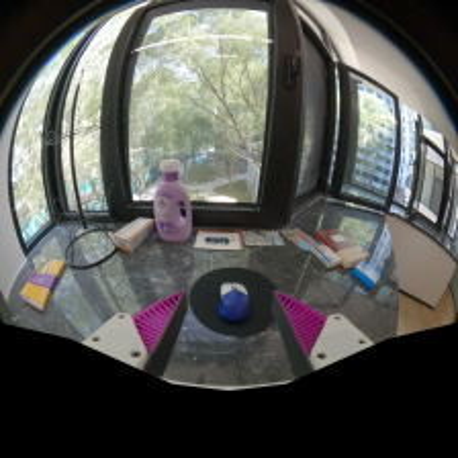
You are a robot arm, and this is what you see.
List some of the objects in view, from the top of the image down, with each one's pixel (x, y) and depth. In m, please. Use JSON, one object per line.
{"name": "purple detergent bottle", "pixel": [170, 223], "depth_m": 0.564}
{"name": "white and orange box", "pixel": [129, 238], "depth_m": 0.513}
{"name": "white card", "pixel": [205, 240], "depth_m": 0.620}
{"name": "blue and white box", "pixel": [369, 275], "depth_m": 0.434}
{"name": "round black mouse pad", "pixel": [205, 293], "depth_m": 0.415}
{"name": "blue computer mouse", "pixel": [234, 305], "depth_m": 0.340}

